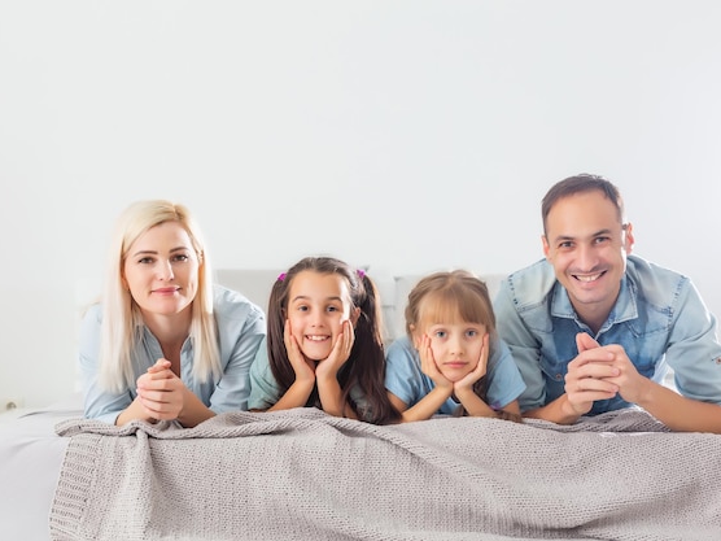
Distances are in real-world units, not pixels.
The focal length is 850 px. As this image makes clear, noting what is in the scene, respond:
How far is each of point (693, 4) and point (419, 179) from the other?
121 cm

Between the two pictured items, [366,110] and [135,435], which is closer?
[135,435]

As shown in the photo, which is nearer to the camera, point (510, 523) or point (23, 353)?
point (510, 523)

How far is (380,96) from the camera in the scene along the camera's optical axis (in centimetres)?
306

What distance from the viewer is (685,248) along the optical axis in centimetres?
317

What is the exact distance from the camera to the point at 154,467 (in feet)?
4.51

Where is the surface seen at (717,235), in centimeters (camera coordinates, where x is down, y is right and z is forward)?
(-13, 135, 319)

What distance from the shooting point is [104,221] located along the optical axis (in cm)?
305

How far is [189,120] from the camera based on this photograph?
305 centimetres

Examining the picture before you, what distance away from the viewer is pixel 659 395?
61.1 inches

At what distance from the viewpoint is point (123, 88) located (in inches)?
120

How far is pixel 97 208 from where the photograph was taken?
305cm

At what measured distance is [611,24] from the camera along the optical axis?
309 cm

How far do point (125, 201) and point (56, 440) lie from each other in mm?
1680

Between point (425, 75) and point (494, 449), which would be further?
point (425, 75)

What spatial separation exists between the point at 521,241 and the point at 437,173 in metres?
0.39

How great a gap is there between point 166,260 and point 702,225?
88.0 inches

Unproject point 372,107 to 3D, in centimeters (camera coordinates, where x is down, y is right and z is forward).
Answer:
(-59, 4, 306)

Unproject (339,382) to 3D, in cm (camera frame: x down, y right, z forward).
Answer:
(23, -4, 178)

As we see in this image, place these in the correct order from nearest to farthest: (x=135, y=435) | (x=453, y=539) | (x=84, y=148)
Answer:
(x=453, y=539)
(x=135, y=435)
(x=84, y=148)

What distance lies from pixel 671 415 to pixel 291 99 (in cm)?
191

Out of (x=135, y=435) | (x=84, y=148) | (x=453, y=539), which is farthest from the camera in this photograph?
(x=84, y=148)

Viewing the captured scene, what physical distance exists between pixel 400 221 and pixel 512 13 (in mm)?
856
